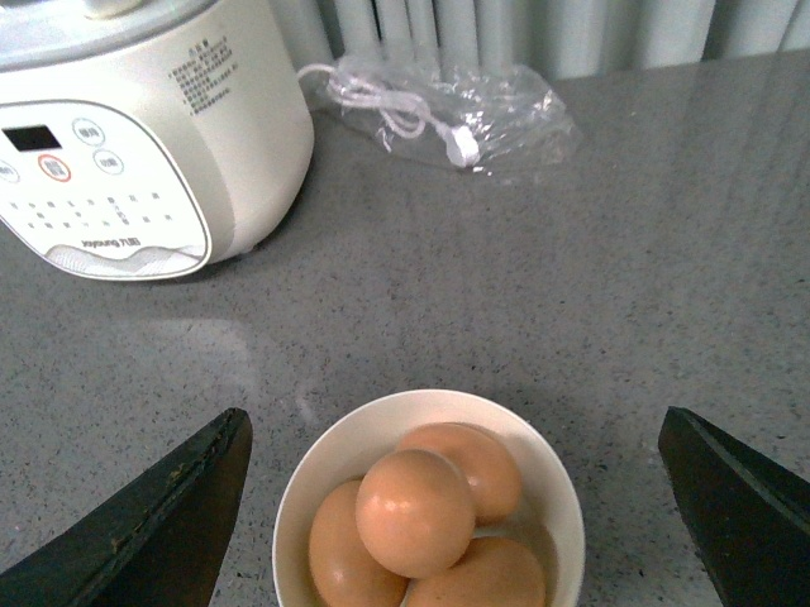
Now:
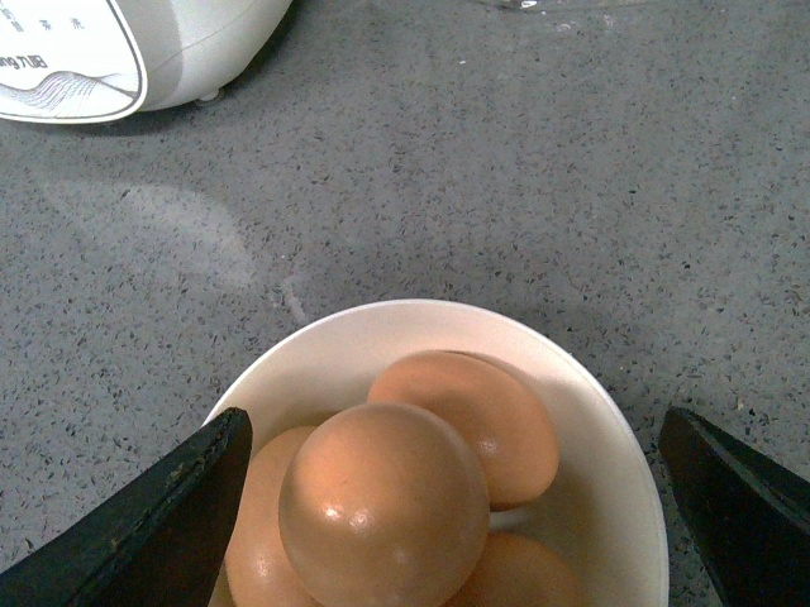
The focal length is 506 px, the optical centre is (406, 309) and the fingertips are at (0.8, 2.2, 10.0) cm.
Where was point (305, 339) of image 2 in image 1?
[349, 422]
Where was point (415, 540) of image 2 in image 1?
[435, 520]
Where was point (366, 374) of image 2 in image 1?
[387, 445]
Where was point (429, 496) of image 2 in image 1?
[443, 496]
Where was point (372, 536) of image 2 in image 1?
[411, 517]
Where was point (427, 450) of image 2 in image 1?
[440, 471]
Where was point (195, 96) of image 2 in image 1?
[238, 252]
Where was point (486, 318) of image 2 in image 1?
[468, 398]
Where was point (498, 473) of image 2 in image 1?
[482, 497]
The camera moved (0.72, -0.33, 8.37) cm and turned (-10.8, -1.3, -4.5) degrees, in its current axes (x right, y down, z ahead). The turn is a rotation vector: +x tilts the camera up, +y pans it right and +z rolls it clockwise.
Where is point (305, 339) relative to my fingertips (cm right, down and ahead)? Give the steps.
Same point in image 1: (349, 422)
Lens distortion: small
Corrected for the turn = (349, 422) rotated by (10.8, 1.3, 4.5) degrees = (357, 321)
Parallax in x = 357 - 305 = 52 px
Pixels from centre = 357 - 406 = -49 px
Depth = (focal length * move right - pixels from centre * move ahead) / parallax = (506 * 0.72 - (-49) * 8.37) / 52 = (364.32 - (-410.13)) / 52 = 774.45 / 52 = 14.9 cm
Right of the camera = (x - centre x) * depth / focal length = (305 - 406) * 14.9 / 506 = -3.0 cm
Down from the camera = (y - centre y) * depth / focal length = (339 - 309) * 14.9 / 506 = 0.9 cm
From the fingertips = (right, down, depth) - fingertips = (-3.0, 0.9, 14.9) - (0.8, 2.2, 10.0) = (-3.8, -1.3, 4.9) cm
Is that point where the fingertips would close? no
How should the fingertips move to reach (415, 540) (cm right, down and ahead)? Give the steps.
Same point in image 1: (435, 520)
Lens distortion: small
Corrected for the turn = (435, 520) rotated by (10.8, 1.3, 4.5) degrees = (432, 417)
Parallax in y = 417 - 540 = -123 px
Pixels from centre = 417 - 309 = 108 px
Depth = (focal length * move down - pixels from centre * move ahead) / parallax = (506 * (-0.33) - 108 * 8.37) / (-123) = (-166.98 - 903.96) / (-123) = -1070.94 / (-123) = 8.7 cm
Right of the camera = (x - centre x) * depth / focal length = (415 - 406) * 8.7 / 506 = 0.2 cm
Down from the camera = (y - centre y) * depth / focal length = (540 - 309) * 8.7 / 506 = 4.0 cm
From the fingertips = (right, down, depth) - fingertips = (0.2, 4.0, 8.7) - (0.8, 2.2, 10.0) = (-0.6, 1.8, -1.3) cm
Is that point where the fingertips would close? yes
